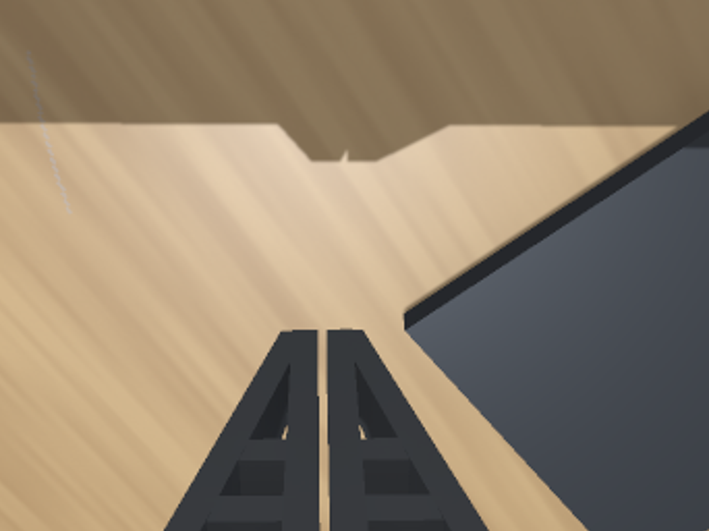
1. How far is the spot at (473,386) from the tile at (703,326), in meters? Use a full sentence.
In the real scene, the spot at (473,386) and the tile at (703,326) are separated by 0.042 meters, point to point.
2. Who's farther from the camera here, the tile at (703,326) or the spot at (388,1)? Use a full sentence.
Checking the tile at (703,326) against the spot at (388,1), the farther from the camera turns out to be the tile at (703,326).
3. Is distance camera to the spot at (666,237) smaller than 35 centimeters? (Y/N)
Y
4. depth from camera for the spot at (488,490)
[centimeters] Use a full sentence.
The spot at (488,490) sits 19.1 centimeters from the camera.
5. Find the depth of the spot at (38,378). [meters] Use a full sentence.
The camera sees the spot at (38,378) at a depth of 0.177 meters.
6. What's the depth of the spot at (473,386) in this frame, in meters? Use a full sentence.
The depth of the spot at (473,386) is 0.171 meters.
